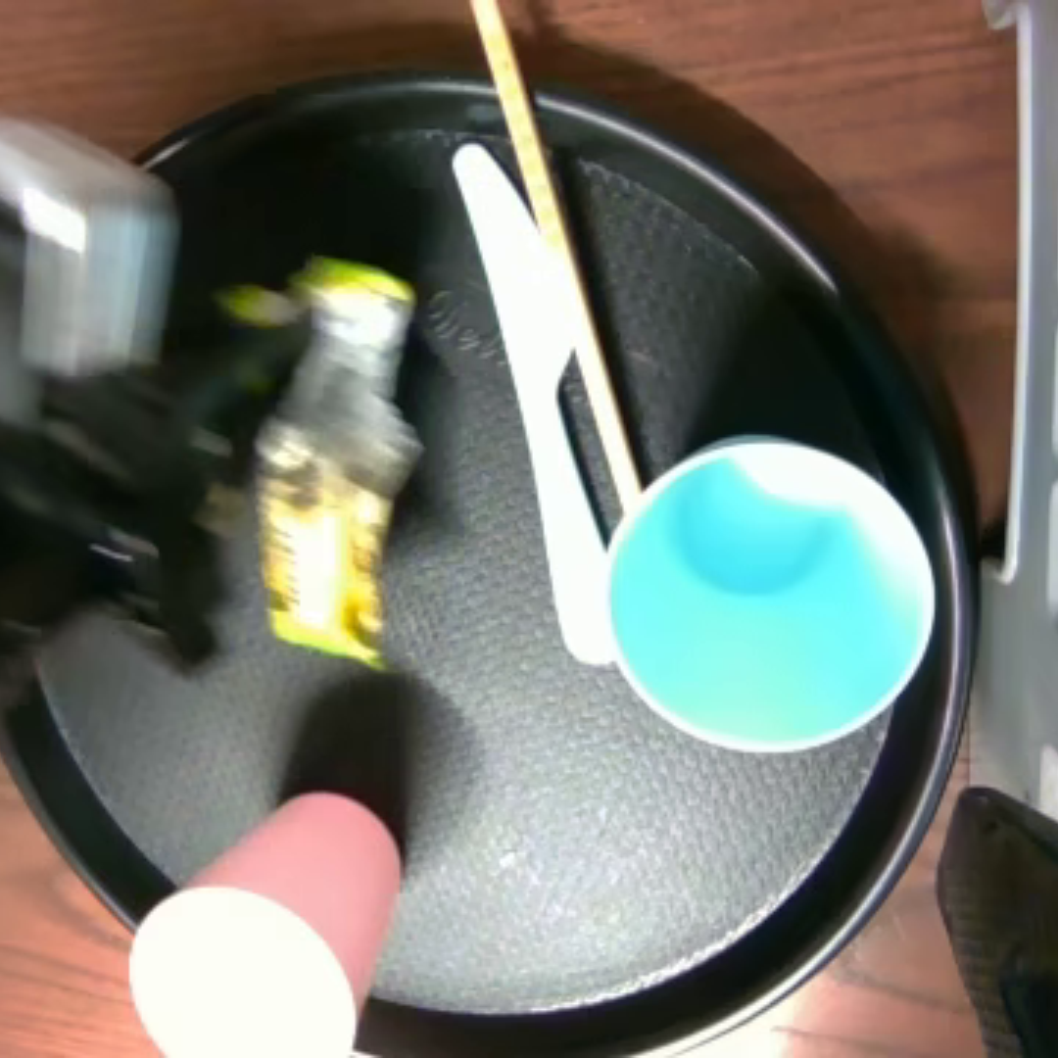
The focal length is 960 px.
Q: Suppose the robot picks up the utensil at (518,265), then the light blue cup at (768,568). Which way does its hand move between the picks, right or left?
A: right
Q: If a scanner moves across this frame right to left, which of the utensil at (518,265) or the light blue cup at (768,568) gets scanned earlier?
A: the light blue cup
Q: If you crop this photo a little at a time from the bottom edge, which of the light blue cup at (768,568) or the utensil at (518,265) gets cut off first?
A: the light blue cup
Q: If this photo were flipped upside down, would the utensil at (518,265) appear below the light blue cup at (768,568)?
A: yes
